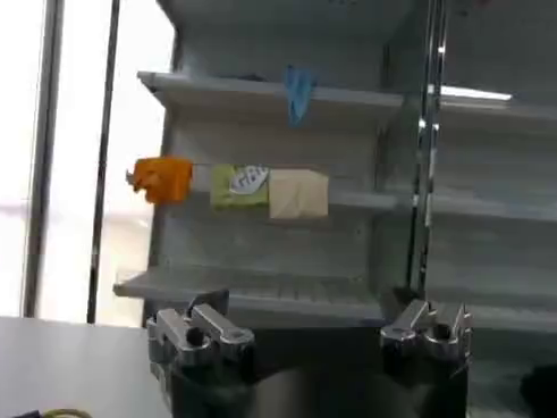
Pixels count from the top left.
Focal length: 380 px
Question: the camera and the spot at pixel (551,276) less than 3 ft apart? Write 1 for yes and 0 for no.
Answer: 0

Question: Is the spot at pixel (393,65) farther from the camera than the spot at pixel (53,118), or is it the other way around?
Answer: The spot at pixel (53,118)

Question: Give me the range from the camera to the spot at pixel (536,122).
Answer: About 4.2 ft

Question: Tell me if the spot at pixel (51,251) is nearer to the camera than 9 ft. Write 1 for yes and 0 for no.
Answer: 1

